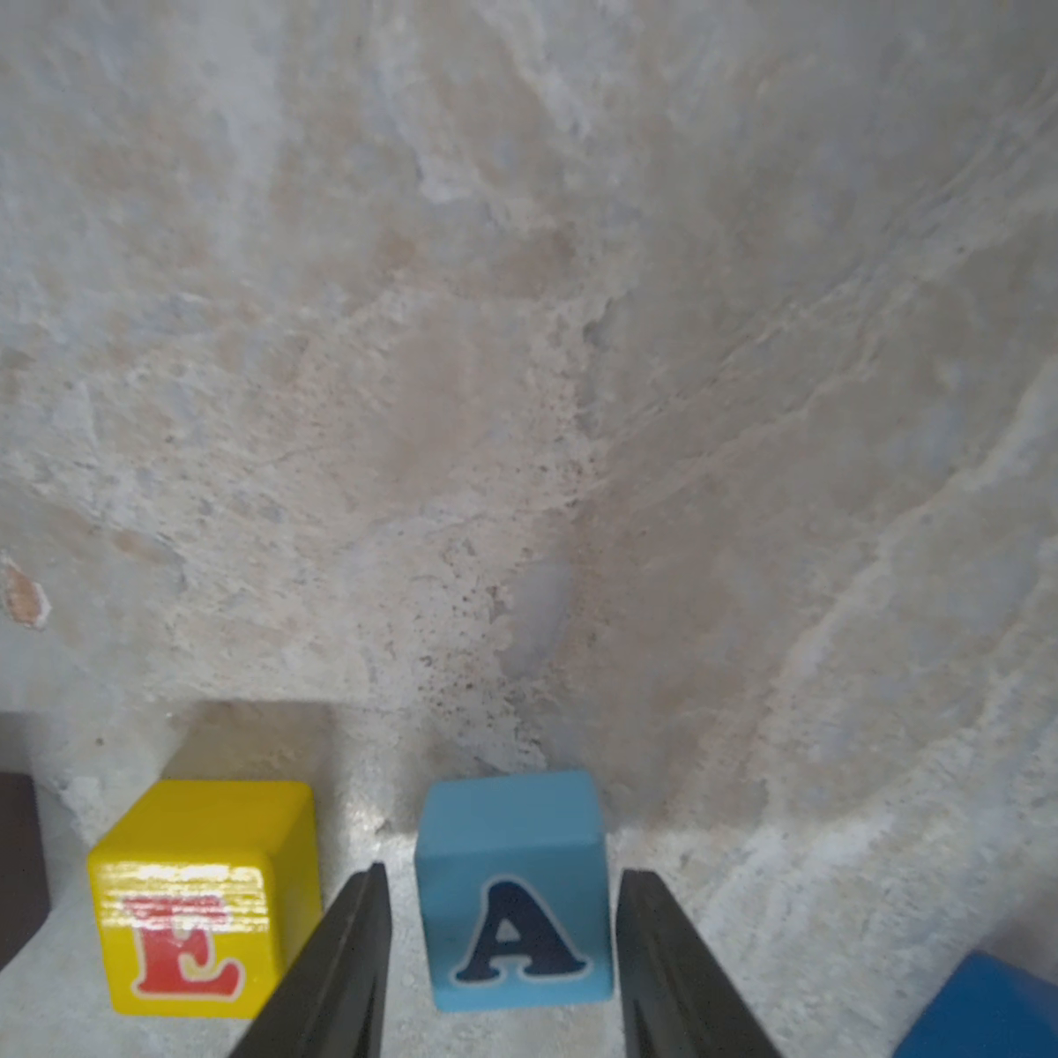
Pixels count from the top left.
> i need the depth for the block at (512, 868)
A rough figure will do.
4 in.
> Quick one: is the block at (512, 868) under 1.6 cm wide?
No.
